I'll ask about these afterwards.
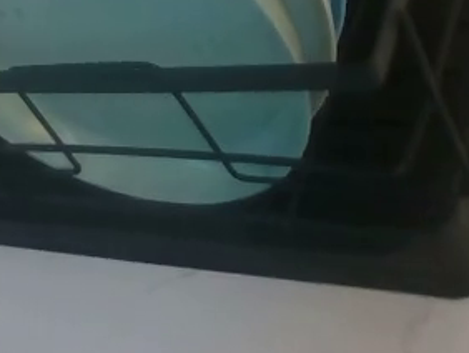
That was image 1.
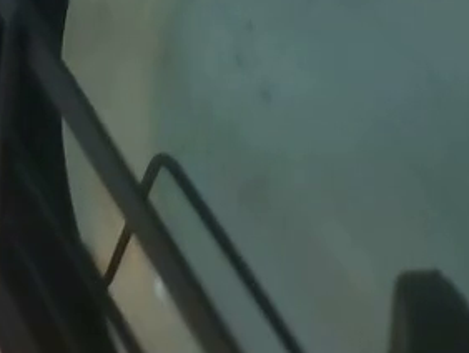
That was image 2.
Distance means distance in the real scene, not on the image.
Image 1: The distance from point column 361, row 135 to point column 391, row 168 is 0.025 meters.
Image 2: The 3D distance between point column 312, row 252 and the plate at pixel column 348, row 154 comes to 0.028 meters.
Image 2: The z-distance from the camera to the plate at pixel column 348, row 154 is 0.208 meters.
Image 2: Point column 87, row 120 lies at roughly 0.212 meters from the camera.
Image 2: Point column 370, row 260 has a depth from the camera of 0.211 meters.
